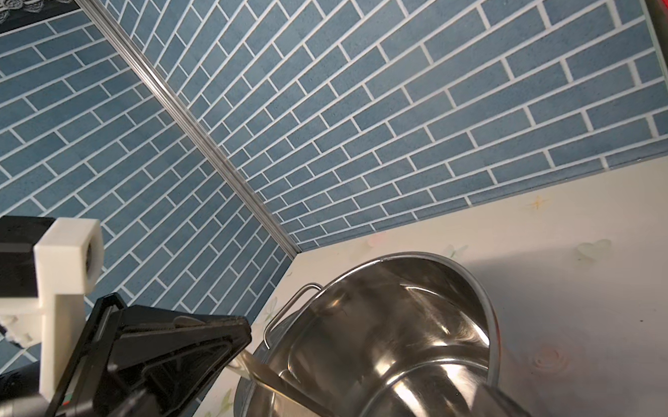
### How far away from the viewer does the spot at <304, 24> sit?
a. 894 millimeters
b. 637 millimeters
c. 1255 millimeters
b. 637 millimeters

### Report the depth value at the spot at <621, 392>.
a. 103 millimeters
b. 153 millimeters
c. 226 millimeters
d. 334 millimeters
d. 334 millimeters

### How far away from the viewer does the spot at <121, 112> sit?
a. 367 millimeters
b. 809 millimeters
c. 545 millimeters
b. 809 millimeters

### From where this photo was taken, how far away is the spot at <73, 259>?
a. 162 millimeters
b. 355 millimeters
a. 162 millimeters

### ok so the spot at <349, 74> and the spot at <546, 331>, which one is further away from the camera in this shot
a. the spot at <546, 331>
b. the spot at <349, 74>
b. the spot at <349, 74>

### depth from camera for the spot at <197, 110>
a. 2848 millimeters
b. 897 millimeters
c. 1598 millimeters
b. 897 millimeters

